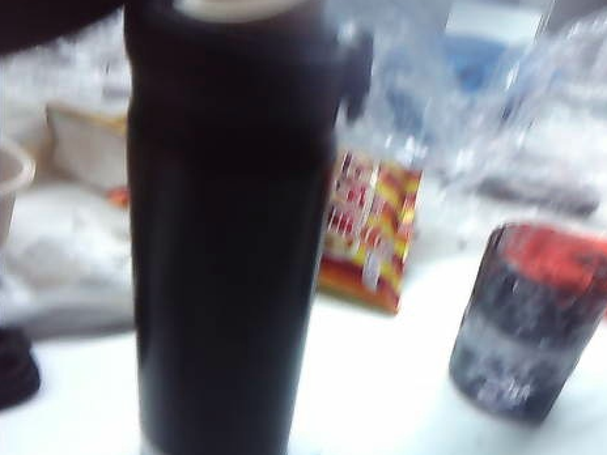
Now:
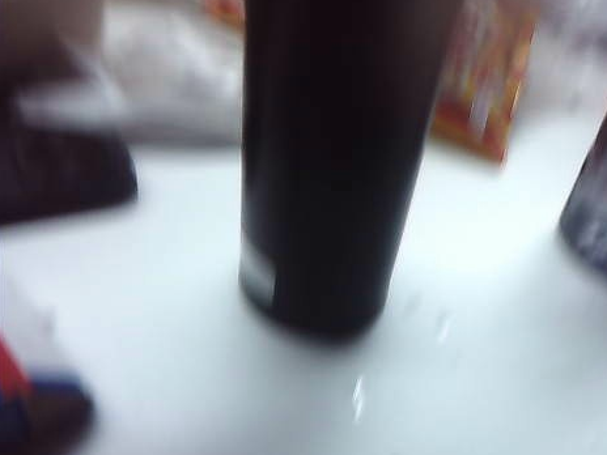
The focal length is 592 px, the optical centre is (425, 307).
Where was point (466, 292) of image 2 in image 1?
[366, 442]
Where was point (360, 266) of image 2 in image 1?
[255, 439]
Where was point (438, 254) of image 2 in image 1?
[339, 407]
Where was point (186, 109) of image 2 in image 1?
[90, 297]
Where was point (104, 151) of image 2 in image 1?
[7, 346]
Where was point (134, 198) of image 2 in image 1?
[38, 391]
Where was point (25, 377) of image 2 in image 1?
out of view
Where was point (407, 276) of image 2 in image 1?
[309, 434]
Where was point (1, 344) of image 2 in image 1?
out of view
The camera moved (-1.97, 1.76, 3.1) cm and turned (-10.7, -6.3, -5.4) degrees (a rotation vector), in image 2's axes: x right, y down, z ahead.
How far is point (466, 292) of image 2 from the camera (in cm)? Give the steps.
Match in image 1: (366, 442)
Lens distortion: small
Without the rotation = (366, 442) rotated by (10.7, 6.3, 5.4) degrees = (425, 326)
Disparity in x = 425 - 466 = -41 px
Pixels from centre = 425 - 425 = 0 px
Depth = (focal length · move right - pixels from centre · move ahead) / disparity = (592 · (-1.97) - 0 · 3.1) / (-41) = (-1166.24 - 0) / (-41) = -1166.24 / (-41) = 28.4 cm
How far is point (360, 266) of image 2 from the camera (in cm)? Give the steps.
Match in image 1: (255, 439)
Lens distortion: small
Without the rotation = (255, 439) rotated by (10.7, 6.3, 5.4) degrees = (320, 312)
Disparity in y = 312 - 266 = 46 px
Pixels from centre = 312 - 307 = 5 px
Depth = (focal length · move down - pixels from centre · move ahead) / disparity = (592 · 1.76 - 5 · 3.1) / 46 = (1041.92 - 15.5) / 46 = 1026.42 / 46 = 22.3 cm
